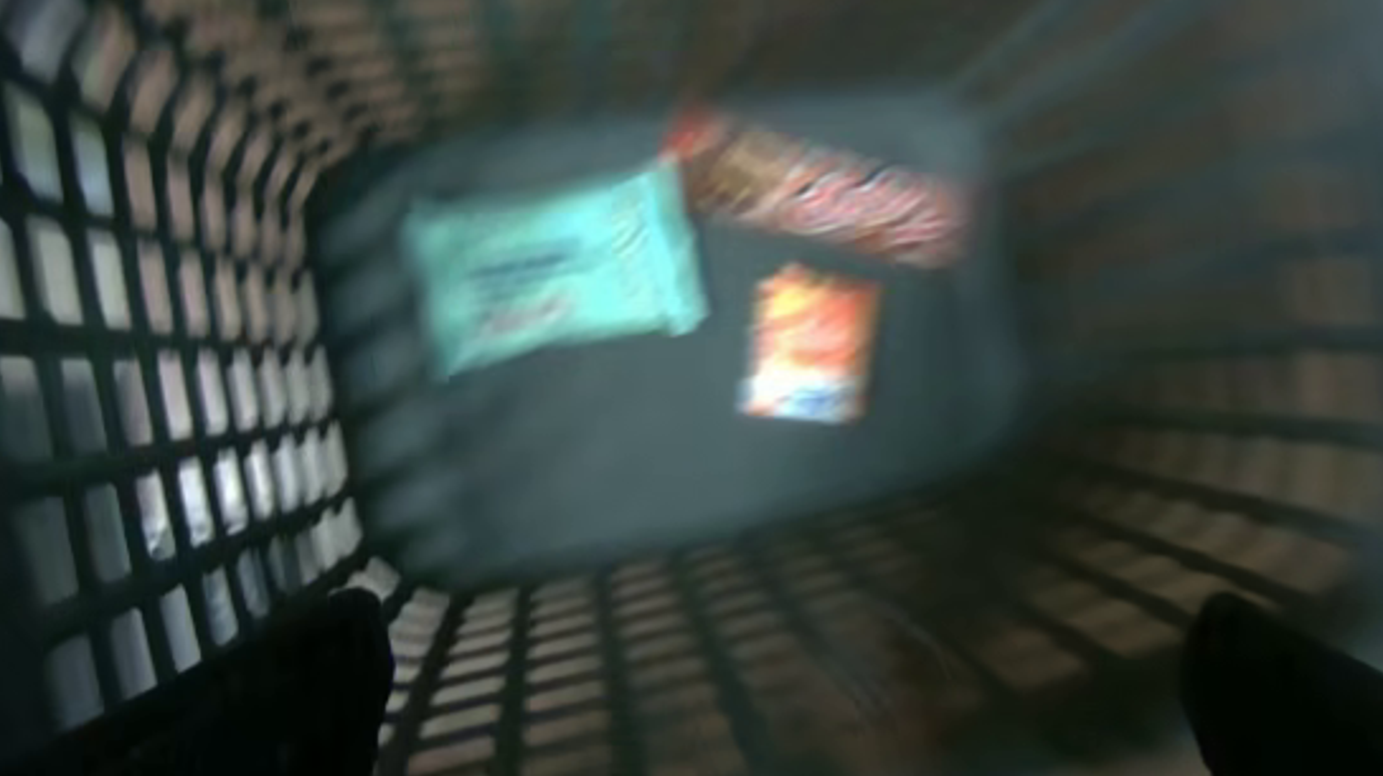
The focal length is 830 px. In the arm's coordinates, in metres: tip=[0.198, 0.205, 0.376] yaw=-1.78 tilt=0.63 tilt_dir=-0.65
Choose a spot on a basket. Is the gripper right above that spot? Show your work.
Basket: pixel (247, 49)
Going straight down, the gripper lands at: (577, 473)
Gap right in the picture: about -0.127 m
Gap up in the picture: about 0.153 m
Picture right, in the arm's axes = (cos(yaw), sin(yaw)) = (cos(-1.78), sin(-1.78)) = (-0.208, -0.978)
Picture up, in the arm's axes = (-sin(yaw), cos(yaw)) = (0.978, -0.208)
Move = gap right * picture right + gap up * picture up = -0.127 * (-0.208, -0.978) + 0.153 * (0.978, -0.208) = (0.176, 0.092) m
New position = tip + move = (0.198, 0.205) + (0.176, 0.092) = (0.374, 0.297) m
Length of the move = sqrt(0.176^2 + 0.092^2) = 0.199 m
Lined up (within 0.02 m)? 0.199 >= 0.02, so no
